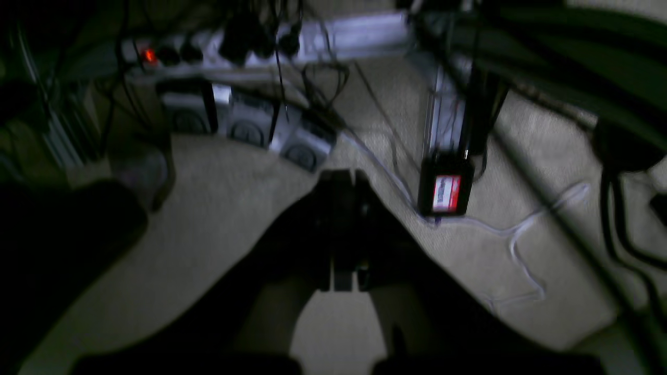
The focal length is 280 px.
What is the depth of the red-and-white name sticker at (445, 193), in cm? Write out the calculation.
Actual size ~ 8.3 cm
Edges: (444, 211), (448, 175)
Apparent size = sqrt((448 - 444)**2 + (211 - 175)**2) = 36 px
Depth = focal length * actual size / apparent size = 280 * 8.3 / 36 = 64.6 cm
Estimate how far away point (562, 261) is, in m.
0.87
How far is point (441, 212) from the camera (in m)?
0.63
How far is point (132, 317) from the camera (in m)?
1.02
